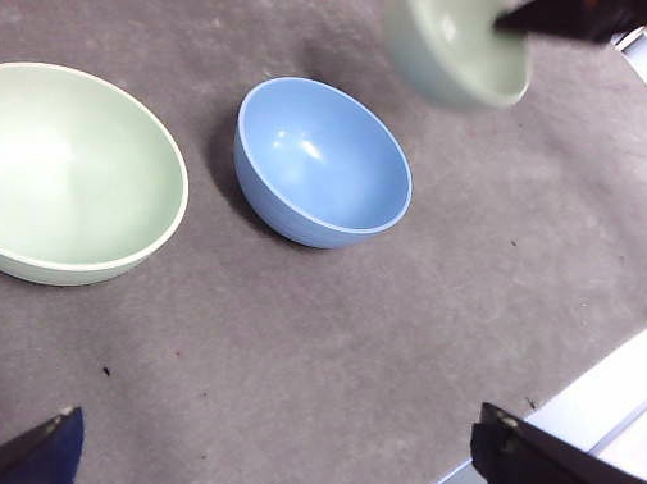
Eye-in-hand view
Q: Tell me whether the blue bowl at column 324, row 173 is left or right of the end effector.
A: Right.
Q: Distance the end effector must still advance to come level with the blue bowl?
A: That'd be 0.359 m.
